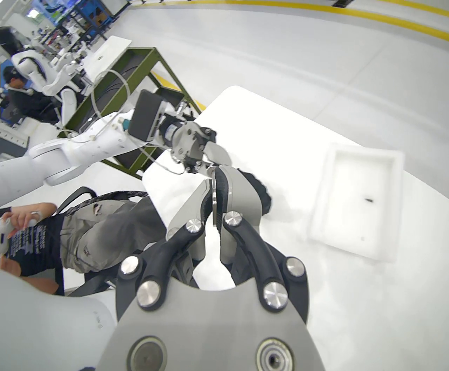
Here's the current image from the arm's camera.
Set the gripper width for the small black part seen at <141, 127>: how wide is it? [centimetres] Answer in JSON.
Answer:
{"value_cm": 3.1}
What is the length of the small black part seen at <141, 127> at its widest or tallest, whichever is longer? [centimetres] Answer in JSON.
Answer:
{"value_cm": 6.7}
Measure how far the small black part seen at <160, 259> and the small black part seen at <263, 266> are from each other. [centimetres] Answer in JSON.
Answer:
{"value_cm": 4.2}
